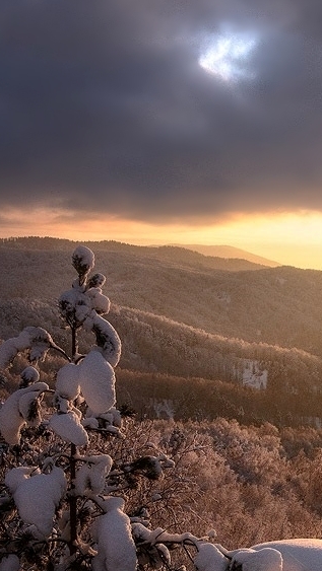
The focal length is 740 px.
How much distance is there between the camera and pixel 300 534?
2022 centimetres

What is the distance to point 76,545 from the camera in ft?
15.3

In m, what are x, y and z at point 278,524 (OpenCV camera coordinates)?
(3.30, 6.66, 19.87)

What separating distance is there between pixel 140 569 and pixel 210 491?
1499 cm

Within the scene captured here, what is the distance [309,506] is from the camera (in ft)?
83.7

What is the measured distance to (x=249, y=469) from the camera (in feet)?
87.3

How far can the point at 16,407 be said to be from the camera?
4.45 metres

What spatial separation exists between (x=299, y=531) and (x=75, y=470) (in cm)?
1761

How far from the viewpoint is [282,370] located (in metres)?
79.3

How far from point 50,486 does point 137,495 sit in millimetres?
7693

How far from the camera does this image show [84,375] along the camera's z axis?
432 cm

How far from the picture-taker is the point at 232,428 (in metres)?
34.4

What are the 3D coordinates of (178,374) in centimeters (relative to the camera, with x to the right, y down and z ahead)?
(184, 961, 7805)

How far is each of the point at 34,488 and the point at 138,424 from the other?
9.83m

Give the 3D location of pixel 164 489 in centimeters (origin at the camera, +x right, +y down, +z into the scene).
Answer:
(5, 306, 1072)

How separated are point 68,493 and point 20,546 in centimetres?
45

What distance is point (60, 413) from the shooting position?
4.43m
